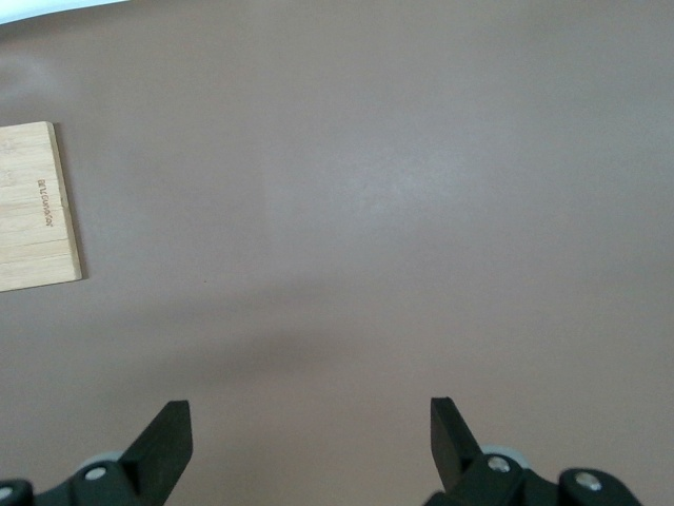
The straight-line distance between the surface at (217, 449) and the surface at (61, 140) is 0.529 m.
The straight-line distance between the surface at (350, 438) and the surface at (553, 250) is 0.429 m.
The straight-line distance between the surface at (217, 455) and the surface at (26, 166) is 0.524 m.
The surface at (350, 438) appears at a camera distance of 0.640 m.
